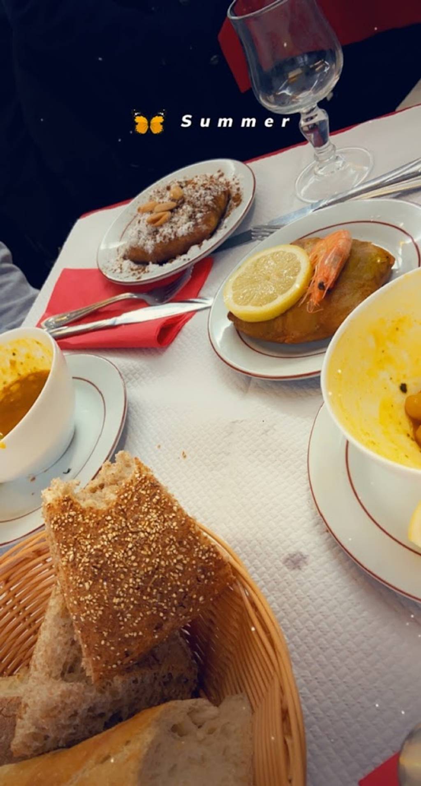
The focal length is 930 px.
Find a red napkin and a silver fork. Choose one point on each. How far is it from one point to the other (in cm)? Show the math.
Red napkin: pixel (124, 334), depth ~ 93.9 cm
Silver fork: pixel (145, 296), depth ~ 99.0 cm
Gap in the image plane ~ 4.7 cm
Depth gap = 99.0 - 93.9 = 5.1 cm
Distance = sqrt(gap in the image plane**2 + depth gap**2) = sqrt(4.7**2 + 5.1**2) = 6.9 cm
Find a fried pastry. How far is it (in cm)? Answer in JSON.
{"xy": [332, 305], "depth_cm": 79.8}
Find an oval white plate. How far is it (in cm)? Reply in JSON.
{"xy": [194, 251], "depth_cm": 98.3}
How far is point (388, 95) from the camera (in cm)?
131.0
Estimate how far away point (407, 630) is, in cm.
64.1
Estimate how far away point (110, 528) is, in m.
0.691
